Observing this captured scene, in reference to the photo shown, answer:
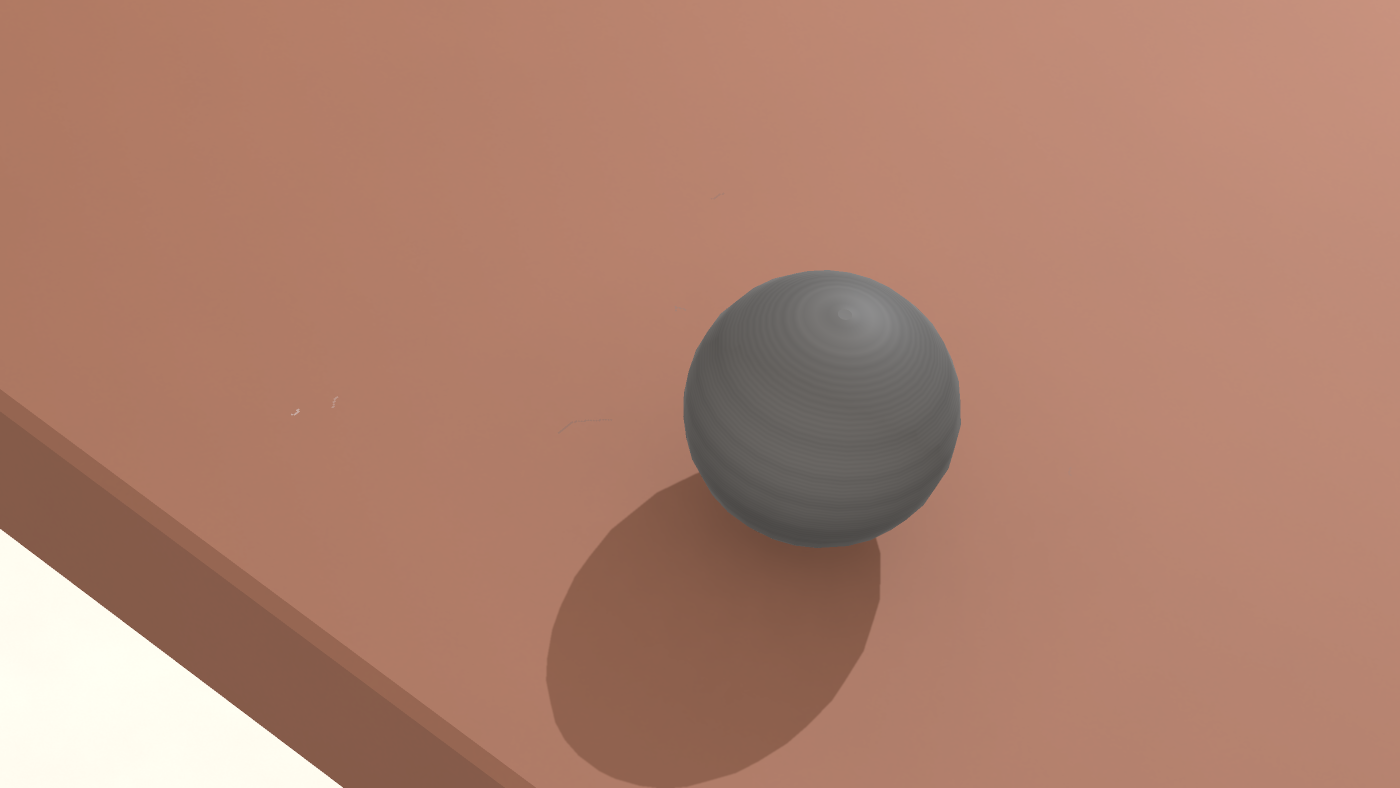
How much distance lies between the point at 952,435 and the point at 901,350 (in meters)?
0.018

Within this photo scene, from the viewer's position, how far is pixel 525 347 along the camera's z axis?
0.960 metres

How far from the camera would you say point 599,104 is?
1.000 metres

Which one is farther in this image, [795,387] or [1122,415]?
[1122,415]

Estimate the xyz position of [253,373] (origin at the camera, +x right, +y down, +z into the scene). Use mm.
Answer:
(-70, -3, 948)

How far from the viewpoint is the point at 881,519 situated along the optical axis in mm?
921

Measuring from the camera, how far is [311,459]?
938 millimetres

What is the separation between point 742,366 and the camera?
91.5 cm

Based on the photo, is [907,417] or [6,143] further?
[6,143]

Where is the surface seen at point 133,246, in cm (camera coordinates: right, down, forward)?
(-9.0, -2.3, 96.2)

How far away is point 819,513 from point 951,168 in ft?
0.342

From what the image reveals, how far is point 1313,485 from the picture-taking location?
0.965m

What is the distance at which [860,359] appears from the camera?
0.912m

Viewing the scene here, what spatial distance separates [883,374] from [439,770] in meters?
0.090

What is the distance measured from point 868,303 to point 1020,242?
0.079 metres

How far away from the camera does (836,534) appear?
0.922m

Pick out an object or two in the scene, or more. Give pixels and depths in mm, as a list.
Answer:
- ball (822, 409): 910 mm
